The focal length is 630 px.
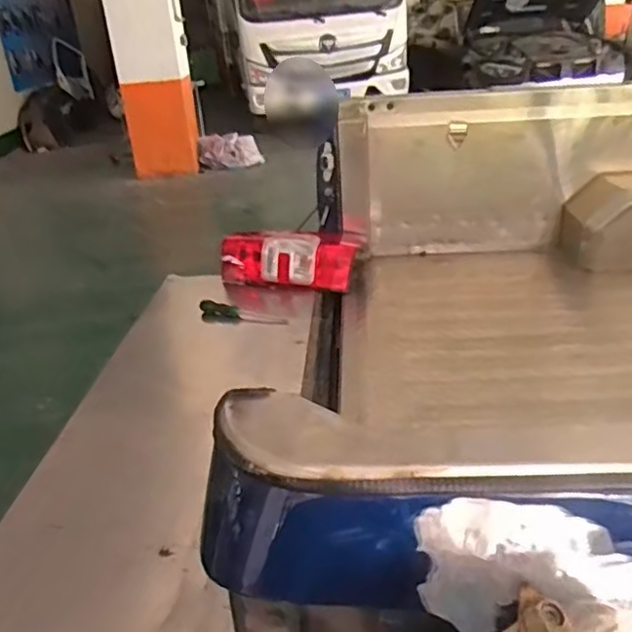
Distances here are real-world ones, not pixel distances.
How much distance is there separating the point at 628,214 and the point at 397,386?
858mm

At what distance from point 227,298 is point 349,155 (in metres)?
0.539

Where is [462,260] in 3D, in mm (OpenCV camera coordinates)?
(432, -162, 1851)

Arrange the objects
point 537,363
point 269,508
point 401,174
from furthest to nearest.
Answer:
point 401,174
point 537,363
point 269,508

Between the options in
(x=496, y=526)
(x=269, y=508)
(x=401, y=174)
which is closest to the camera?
(x=496, y=526)

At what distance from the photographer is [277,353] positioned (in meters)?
1.537

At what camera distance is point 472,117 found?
1.753 meters

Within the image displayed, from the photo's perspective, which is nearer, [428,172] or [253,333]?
[253,333]

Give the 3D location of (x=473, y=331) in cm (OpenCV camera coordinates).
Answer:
(38.5, 3.7, 153.7)

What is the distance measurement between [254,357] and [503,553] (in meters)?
1.184

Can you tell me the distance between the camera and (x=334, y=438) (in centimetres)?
39.6

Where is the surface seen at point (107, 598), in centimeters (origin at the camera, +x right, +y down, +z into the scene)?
(-30.1, 40.9, 91.0)

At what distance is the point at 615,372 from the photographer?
50.59 inches

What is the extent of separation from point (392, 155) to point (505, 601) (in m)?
1.537

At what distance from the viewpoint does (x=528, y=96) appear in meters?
1.729

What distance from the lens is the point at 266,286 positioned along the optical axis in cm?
184.9

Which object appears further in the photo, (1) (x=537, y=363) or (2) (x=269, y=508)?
(1) (x=537, y=363)

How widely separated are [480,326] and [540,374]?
288mm

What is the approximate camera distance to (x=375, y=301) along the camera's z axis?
166.7 centimetres

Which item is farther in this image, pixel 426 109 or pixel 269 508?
pixel 426 109

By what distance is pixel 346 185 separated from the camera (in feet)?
5.928

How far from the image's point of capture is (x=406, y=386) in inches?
50.48

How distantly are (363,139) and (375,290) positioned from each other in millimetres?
421
